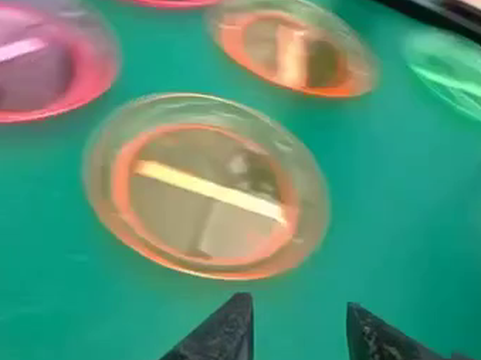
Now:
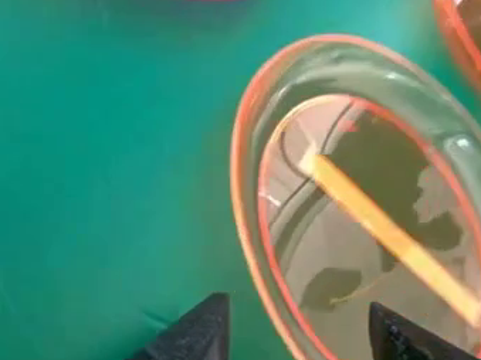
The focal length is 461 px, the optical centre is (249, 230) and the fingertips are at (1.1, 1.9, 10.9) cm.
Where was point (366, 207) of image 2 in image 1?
[192, 180]
